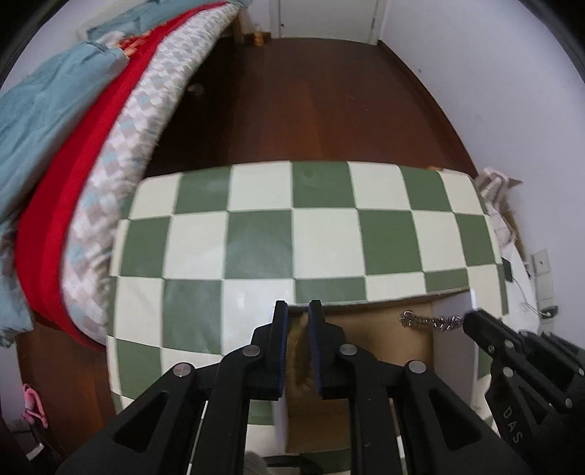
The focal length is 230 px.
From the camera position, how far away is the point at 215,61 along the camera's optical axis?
1.113m

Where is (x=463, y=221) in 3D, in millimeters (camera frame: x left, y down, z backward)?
(-241, -38, -252)

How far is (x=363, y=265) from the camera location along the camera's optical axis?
0.231 metres

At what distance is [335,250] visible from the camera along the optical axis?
23.6cm

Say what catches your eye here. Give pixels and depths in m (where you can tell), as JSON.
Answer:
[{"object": "gold chain", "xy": [298, 351]}, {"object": "box", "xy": [380, 340], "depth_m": 0.205}, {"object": "silver chain", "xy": [431, 322]}]

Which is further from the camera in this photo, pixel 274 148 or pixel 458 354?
pixel 274 148

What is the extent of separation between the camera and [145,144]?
328mm

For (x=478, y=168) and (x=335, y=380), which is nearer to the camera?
(x=335, y=380)

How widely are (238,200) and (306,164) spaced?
0.095 metres

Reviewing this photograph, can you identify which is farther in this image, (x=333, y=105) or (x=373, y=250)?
(x=333, y=105)

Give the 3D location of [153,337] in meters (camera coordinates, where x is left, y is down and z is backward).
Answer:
(0.159, 0.101, -0.201)

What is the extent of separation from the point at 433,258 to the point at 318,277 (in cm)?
14.4

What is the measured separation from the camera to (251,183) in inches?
10.28

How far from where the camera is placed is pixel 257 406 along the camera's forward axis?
7.23 inches

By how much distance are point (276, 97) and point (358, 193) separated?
3.215 feet

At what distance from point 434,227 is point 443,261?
0.147 feet

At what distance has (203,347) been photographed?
202 millimetres

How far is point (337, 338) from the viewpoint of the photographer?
3.40 inches
